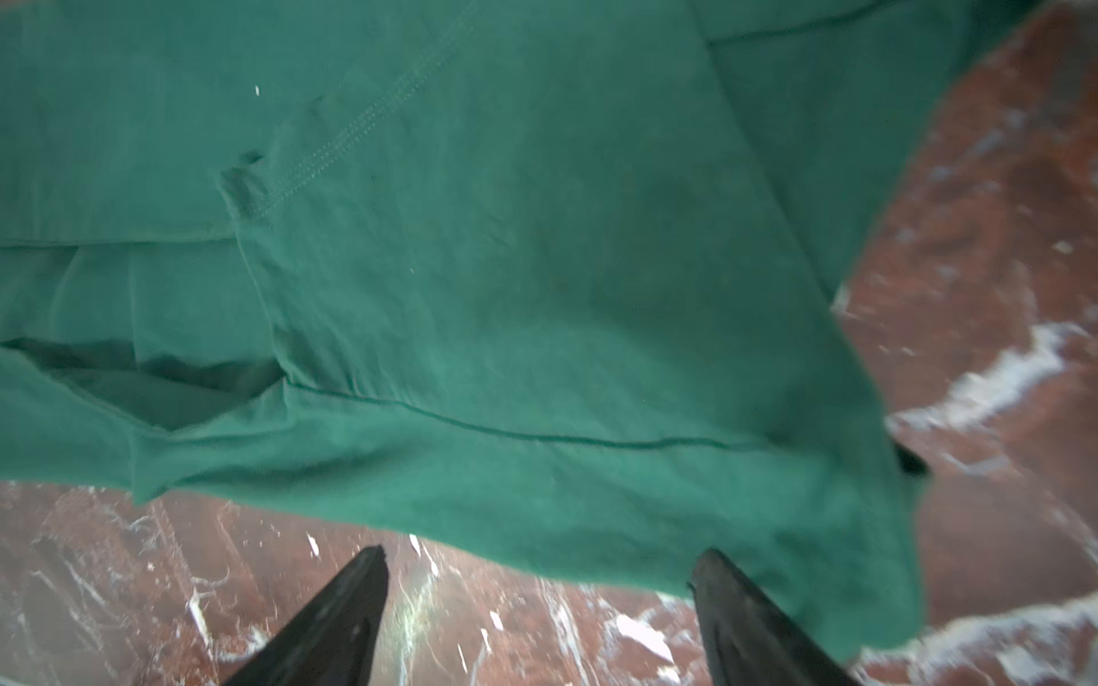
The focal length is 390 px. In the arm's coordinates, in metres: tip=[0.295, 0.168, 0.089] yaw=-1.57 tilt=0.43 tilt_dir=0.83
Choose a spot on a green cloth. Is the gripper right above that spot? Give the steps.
Green cloth: at (425, 265)
Spot straight below the gripper: (586, 443)
Gap right in the image ≈ -0.073 m
Gap up in the image ≈ 0.068 m
Image right, in the arm's axes = (cos(yaw), sin(yaw)) = (cos(-1.57), sin(-1.57)) = (0.001, -1.000)
Image up, in the arm's axes = (-sin(yaw), cos(yaw)) = (1.000, 0.001)
Move = gap right · image right + gap up · image up = -0.073 · (0.001, -1.000) + 0.068 · (1.000, 0.001) = (0.068, 0.073) m
Target = tip + move = (0.295, 0.168) + (0.068, 0.073) = (0.363, 0.241) m
Distance to move = √(0.068² + 0.073²) = 0.100 m
Lined up (within 0.02 m)? 0.100 ≥ 0.02, so no
